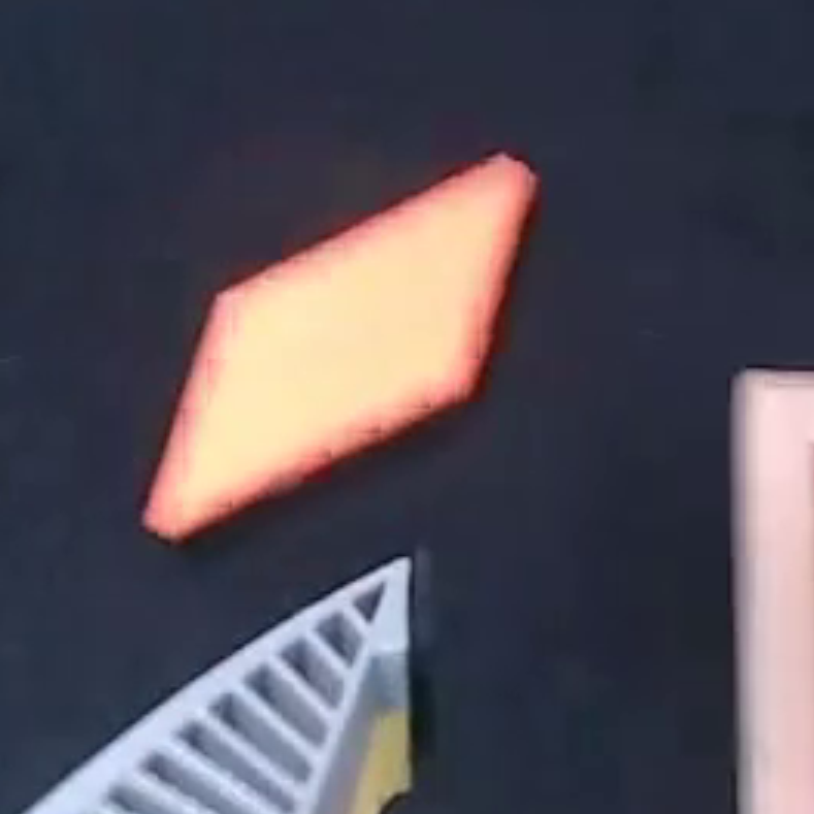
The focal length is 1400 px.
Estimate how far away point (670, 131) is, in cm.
22.2
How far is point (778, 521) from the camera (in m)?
0.208
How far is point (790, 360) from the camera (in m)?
0.217
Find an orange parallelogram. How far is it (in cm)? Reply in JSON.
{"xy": [354, 338], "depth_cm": 21.0}
